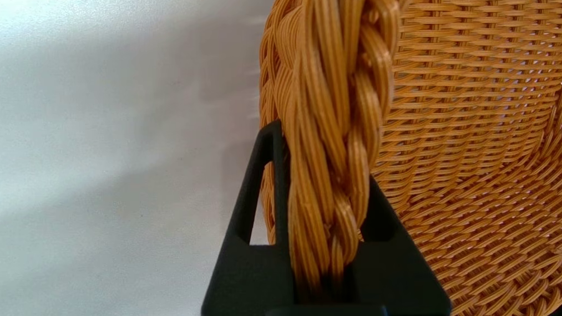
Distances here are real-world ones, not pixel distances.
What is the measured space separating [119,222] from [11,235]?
37 mm

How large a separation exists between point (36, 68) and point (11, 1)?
2.1cm

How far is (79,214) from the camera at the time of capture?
5.59 inches

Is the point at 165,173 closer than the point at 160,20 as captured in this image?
No

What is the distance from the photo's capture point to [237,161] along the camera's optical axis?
17.2cm

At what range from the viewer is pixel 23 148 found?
125mm

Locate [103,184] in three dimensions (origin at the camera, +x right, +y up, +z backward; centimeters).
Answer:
(-7.1, -1.1, -14.3)

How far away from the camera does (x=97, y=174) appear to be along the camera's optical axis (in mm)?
141

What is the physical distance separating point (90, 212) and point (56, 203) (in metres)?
0.013

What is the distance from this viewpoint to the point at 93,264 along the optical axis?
151mm

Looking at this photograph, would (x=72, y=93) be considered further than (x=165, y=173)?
No

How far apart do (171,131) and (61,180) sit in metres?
0.045

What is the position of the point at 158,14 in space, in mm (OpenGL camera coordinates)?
(-46, 55, -134)

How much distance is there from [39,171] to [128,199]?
0.034 metres

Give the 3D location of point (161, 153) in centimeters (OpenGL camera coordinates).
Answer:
(-5.1, 0.2, -15.1)

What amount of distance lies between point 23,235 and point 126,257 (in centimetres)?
4.0

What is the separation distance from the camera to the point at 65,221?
0.140m

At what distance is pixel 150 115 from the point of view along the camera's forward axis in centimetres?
14.4

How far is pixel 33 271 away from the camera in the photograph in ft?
0.458

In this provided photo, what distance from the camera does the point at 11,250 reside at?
0.133 metres
